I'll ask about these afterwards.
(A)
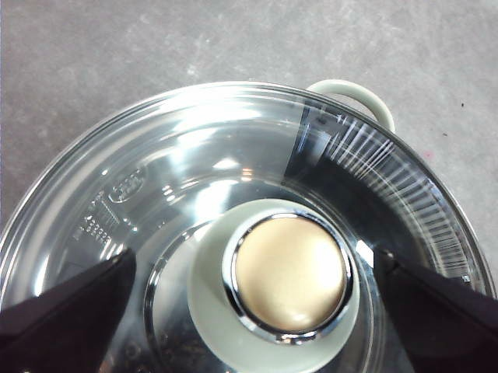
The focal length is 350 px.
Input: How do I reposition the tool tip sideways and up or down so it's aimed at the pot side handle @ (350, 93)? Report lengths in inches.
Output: Move 2.7 inches right and 1.8 inches up to align with the pot side handle @ (350, 93).
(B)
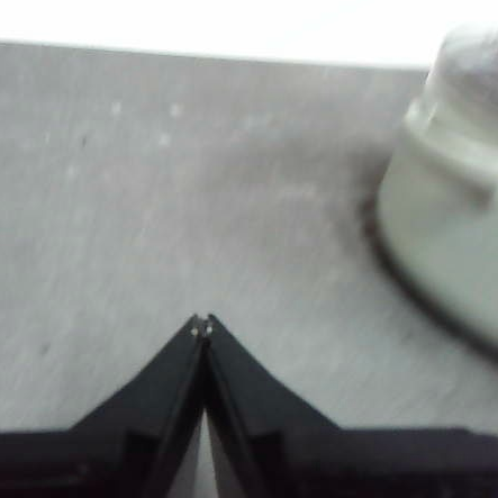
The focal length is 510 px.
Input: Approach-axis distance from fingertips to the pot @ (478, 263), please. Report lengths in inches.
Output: The pot @ (478, 263): 5.8 inches.
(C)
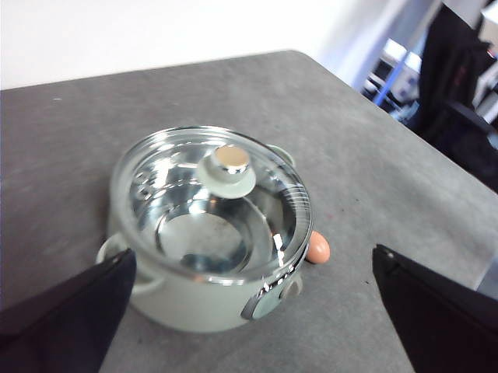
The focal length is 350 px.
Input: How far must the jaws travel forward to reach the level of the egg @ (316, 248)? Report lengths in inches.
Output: 14.3 inches more.
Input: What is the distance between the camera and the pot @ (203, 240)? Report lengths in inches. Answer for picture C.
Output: Its depth is about 19.8 inches.
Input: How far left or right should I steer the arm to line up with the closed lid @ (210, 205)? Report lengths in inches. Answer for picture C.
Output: Something like 2.6 inches left.
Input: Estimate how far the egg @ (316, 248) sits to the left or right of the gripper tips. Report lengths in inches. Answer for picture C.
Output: Estimate: 3.8 inches right.
